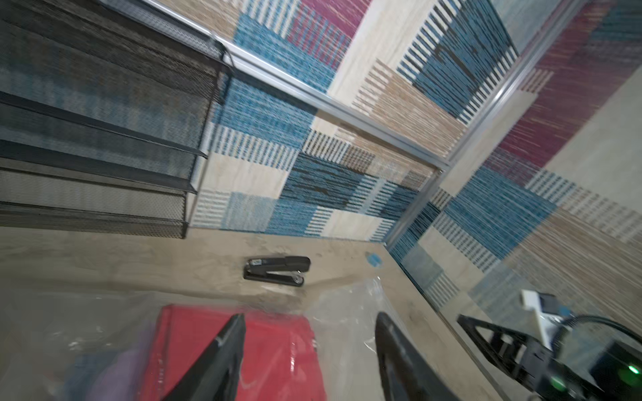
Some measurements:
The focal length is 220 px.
pixel <411, 136> camera range = 27.4in.
larger camera distance pixel <304, 166> or pixel <409, 303> = Pixel <409, 303>.
pixel <301, 58> depth from viewpoint = 17.3in.
straight-line distance pixel <409, 303> to pixel <312, 132> = 23.1in.
real distance pixel <411, 136> to pixel <523, 155> = 13.0in.
pixel <136, 194> to pixel <301, 58> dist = 16.5in.
lens-to-pixel <136, 194> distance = 18.0in.
pixel <312, 132> depth value = 21.5in.
